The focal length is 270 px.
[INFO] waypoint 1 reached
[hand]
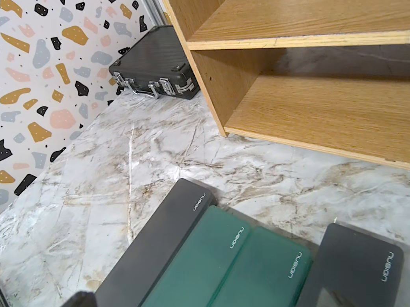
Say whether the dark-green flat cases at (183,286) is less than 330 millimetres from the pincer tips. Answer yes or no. yes
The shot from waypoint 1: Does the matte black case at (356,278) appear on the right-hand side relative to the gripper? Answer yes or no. yes
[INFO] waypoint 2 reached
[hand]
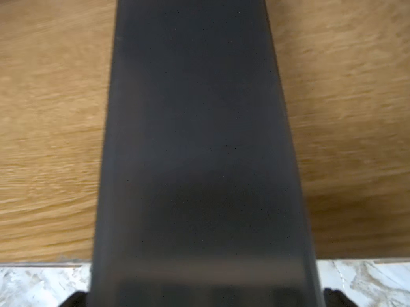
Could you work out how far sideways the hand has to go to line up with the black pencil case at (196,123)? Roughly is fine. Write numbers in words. left by five millimetres
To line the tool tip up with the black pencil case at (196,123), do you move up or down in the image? up
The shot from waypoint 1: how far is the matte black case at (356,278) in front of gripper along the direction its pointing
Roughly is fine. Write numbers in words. one hundred eight millimetres
